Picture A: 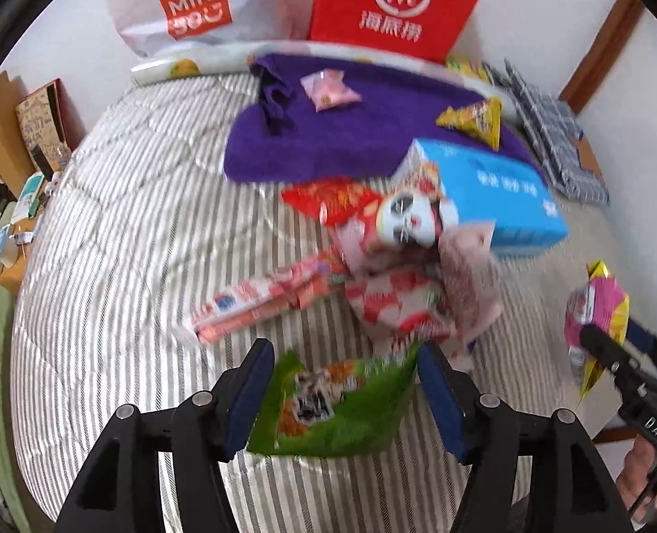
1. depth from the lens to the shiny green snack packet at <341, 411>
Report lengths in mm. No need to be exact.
107 mm, roughly.
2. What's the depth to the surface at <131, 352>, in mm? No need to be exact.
139 mm from the camera.
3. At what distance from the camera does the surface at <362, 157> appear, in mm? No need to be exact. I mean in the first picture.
Approximately 210 mm.
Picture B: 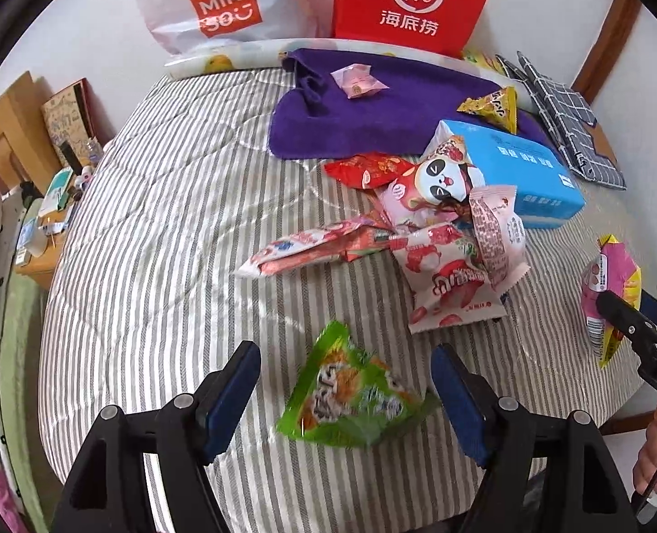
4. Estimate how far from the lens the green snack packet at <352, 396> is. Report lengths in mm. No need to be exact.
I'd say 129 mm.
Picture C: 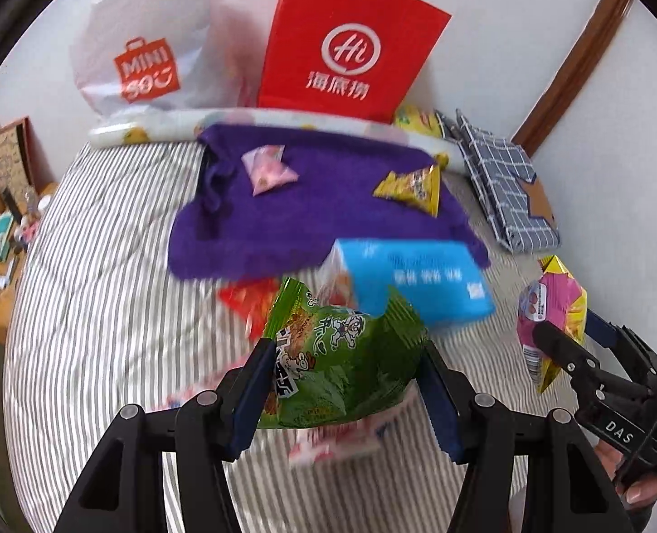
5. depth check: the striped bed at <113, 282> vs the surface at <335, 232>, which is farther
It would be the surface at <335, 232>.
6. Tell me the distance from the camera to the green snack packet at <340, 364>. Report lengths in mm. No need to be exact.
Around 97 mm.
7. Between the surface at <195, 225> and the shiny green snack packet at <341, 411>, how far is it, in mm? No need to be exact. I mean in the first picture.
The distance is about 163 mm.
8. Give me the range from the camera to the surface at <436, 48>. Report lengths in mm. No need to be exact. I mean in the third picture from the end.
Roughly 323 mm from the viewpoint.
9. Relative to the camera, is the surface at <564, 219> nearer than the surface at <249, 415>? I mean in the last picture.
No.
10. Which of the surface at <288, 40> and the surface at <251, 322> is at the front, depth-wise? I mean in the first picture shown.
The surface at <251, 322>, it seems.
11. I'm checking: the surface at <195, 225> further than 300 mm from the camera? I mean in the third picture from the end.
No.
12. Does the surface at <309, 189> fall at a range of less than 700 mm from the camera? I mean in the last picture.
Yes.
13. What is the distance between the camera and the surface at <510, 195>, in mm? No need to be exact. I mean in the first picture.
Around 181 mm.
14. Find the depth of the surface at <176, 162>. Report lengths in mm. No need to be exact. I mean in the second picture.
Looks like 229 mm.
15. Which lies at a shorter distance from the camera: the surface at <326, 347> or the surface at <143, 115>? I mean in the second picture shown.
The nearer one is the surface at <326, 347>.
